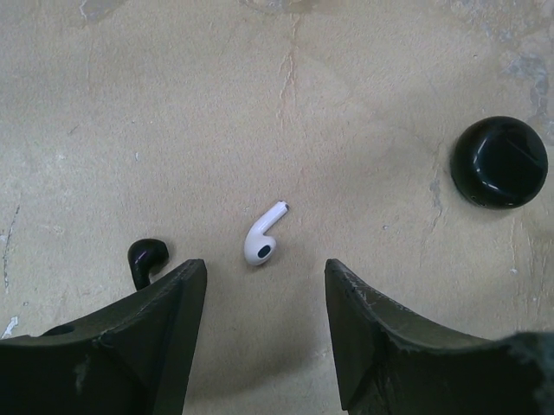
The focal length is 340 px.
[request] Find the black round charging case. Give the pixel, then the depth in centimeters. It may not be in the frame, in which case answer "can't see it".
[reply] (499, 162), 16.8 centimetres
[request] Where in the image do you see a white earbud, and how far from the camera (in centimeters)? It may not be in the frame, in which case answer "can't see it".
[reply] (262, 234), 15.5 centimetres
